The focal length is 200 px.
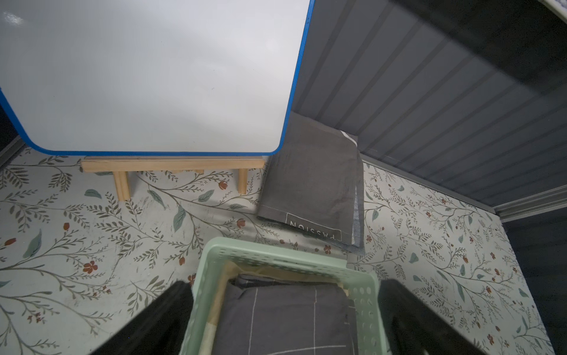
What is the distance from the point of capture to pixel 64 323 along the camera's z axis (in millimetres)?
230

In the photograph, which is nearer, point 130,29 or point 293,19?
point 130,29

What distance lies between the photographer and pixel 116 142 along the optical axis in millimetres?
244

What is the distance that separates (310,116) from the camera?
494 millimetres

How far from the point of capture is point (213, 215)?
33.8cm

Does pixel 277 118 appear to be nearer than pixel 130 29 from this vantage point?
No

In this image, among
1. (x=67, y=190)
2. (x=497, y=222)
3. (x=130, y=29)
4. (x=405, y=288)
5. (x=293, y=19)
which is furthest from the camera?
(x=497, y=222)

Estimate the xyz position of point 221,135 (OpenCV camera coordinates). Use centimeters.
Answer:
(-8.6, -5.5, 28.1)

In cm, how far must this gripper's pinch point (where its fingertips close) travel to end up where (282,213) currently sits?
26.2

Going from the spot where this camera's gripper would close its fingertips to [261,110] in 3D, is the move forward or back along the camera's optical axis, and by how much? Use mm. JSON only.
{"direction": "forward", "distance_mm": 183}

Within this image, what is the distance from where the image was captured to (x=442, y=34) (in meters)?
0.323

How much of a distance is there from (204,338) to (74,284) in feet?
0.577

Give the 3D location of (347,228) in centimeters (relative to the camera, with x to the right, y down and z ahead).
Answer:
(12.5, 9.3, 38.5)

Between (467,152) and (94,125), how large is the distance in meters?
0.738

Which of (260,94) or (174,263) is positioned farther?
(174,263)

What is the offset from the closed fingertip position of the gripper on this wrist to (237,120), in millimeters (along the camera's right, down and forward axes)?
(-63, -124, 181)

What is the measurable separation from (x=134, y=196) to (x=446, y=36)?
0.557 m

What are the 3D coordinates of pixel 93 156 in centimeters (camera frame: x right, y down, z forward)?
(-23.1, -2.3, 24.1)

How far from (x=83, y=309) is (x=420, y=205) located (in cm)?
67.3

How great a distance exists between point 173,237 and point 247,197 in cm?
13.3

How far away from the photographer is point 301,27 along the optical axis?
0.231 m

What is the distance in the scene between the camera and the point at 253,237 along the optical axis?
34.5cm

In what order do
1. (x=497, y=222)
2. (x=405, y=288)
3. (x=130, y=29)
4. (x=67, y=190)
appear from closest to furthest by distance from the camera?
(x=405, y=288) < (x=130, y=29) < (x=67, y=190) < (x=497, y=222)

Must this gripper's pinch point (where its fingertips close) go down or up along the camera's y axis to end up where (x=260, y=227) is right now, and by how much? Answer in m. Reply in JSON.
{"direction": "down", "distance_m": 0.034}

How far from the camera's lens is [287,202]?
0.369 m

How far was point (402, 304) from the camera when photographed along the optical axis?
0.077 meters

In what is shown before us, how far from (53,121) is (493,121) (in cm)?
73.1
